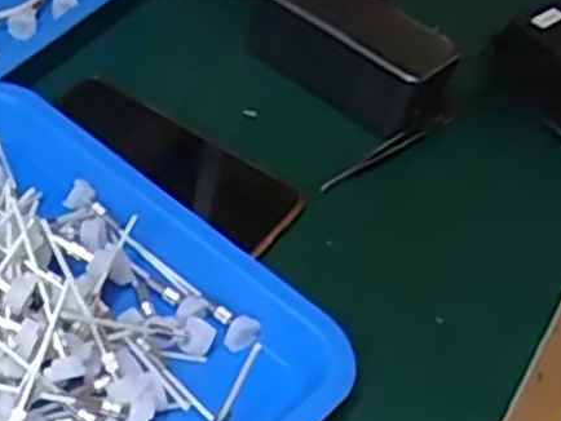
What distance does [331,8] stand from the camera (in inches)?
23.45

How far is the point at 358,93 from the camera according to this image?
0.59 meters

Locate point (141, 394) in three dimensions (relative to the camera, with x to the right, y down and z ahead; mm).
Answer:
(-63, 83, 391)

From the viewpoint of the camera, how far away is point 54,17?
0.60m

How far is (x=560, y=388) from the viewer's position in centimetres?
143.2

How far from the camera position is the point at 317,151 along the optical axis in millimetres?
631

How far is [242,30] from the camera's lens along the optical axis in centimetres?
64.2

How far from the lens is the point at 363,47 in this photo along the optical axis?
57.3 centimetres

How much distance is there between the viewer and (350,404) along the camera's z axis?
0.44 metres

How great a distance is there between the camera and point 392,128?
1.942 feet
